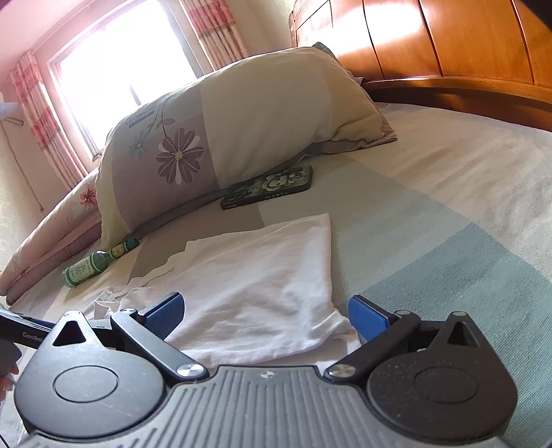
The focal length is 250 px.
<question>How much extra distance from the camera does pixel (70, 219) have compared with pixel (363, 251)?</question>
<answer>Pixel (70, 219) sits 476 millimetres further back.</answer>
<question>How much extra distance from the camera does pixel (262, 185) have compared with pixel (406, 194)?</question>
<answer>Pixel (262, 185) sits 183 millimetres further back.</answer>
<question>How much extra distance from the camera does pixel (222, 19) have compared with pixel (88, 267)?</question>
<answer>Pixel (222, 19) sits 1179 millimetres further back.</answer>
